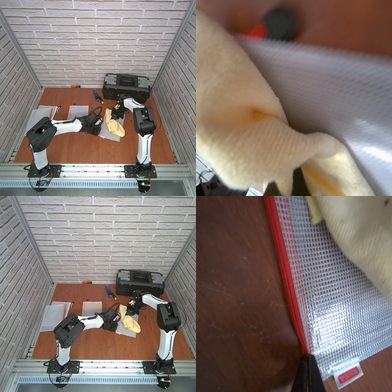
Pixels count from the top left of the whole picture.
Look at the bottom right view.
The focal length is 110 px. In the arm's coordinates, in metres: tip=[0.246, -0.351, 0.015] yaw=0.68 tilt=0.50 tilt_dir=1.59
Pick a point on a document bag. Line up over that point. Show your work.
Document bag: at (341, 314)
Going straight down, the gripper lands at: (308, 355)
Gap right in the image: about 0.029 m
Gap up in the image: about 0.033 m
Image right, in the arm's axes = (cos(yaw), sin(yaw)) = (cos(0.68), sin(0.68)) = (0.778, 0.629)
Image up, in the arm's axes = (-sin(yaw), cos(yaw)) = (-0.629, 0.778)
Move = gap right * image right + gap up * image up = 0.029 * (0.778, 0.629) + 0.033 * (-0.629, 0.778) = (0.002, 0.044) m
New position = tip + move = (0.246, -0.351) + (0.002, 0.044) = (0.248, -0.307) m
Length of the move = sqrt(0.002^2 + 0.044^2) = 0.044 m
Already lined up (within 0.02 m)? 0.044 >= 0.02, so no
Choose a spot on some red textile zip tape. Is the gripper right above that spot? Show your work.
Red textile zip tape: at (288, 276)
Going straight down, the gripper lands at: (308, 355)
Gap right in the image: about -0.017 m
Gap up in the image: about 0.064 m
Image right, in the arm's axes = (cos(yaw), sin(yaw)) = (cos(0.68), sin(0.68)) = (0.778, 0.629)
Image up, in the arm's axes = (-sin(yaw), cos(yaw)) = (-0.629, 0.778)
Move = gap right * image right + gap up * image up = -0.017 * (0.778, 0.629) + 0.064 * (-0.629, 0.778) = (-0.053, 0.039) m
New position = tip + move = (0.246, -0.351) + (-0.053, 0.039) = (0.193, -0.312) m
Length of the move = sqrt((-0.053)^2 + 0.039^2) = 0.066 m
Lined up (within 0.02 m)? 0.066 >= 0.02, so no
